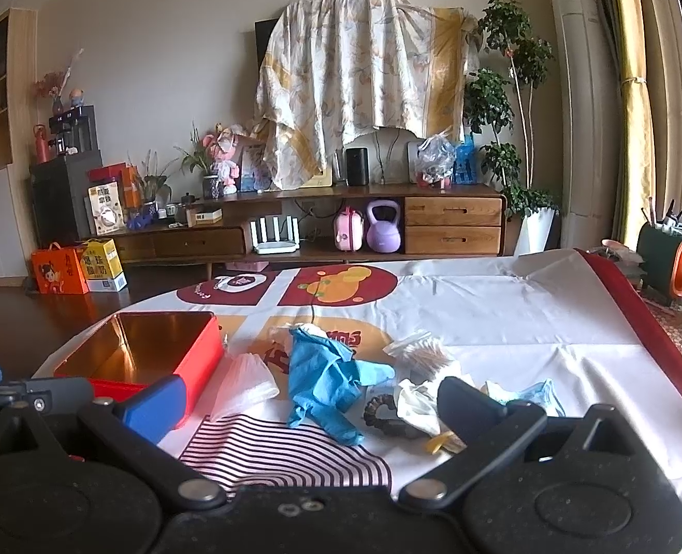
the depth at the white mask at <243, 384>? approximately 1.4 ft
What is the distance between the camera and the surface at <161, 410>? approximately 0.3 ft
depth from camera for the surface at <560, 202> approximately 6.1 ft
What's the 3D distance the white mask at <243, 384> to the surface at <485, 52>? approximately 6.9 ft
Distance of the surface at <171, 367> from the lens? approximately 1.7 ft
